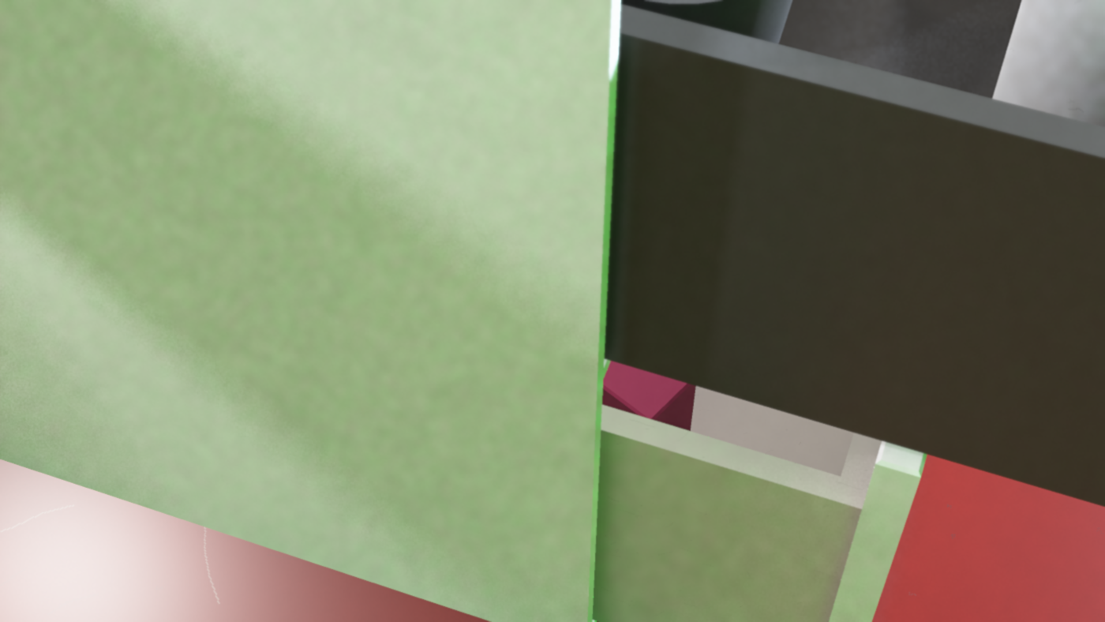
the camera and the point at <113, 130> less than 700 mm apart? yes
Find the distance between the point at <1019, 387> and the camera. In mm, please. 417
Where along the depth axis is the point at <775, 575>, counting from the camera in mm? 529
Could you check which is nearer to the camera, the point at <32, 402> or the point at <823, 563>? point at <823, 563>
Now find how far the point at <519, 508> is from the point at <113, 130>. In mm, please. 168
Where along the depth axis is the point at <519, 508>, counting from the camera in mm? 530
